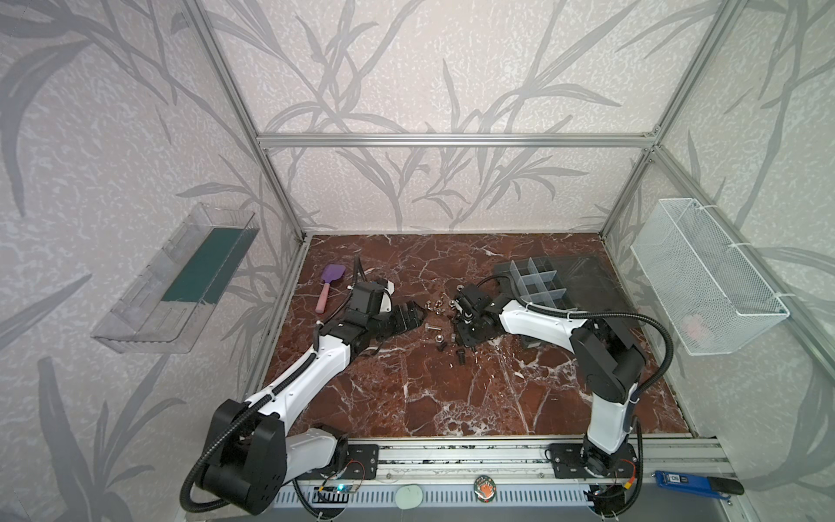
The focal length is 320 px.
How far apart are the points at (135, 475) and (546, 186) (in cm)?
127.6
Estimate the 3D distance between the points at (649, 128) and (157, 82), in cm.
124.6
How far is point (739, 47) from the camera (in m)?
0.725
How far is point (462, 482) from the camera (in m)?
0.730
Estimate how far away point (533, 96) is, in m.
0.894
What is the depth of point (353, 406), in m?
0.837
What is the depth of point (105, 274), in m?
0.552
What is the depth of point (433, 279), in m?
1.105
